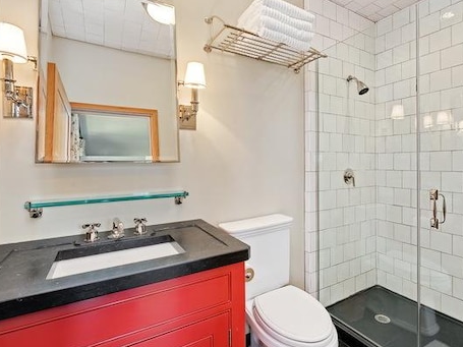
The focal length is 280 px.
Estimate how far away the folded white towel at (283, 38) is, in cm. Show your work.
Edge pixels: (254, 32), (311, 42)
Real span ≈ 34.2 cm
Span in the image = √((311 − 254)² + (42 − 32)²) = 58 px
Distance = focal length × real span ÷ span in the image = 280 × 34.2 ÷ 58 = 165.1 cm
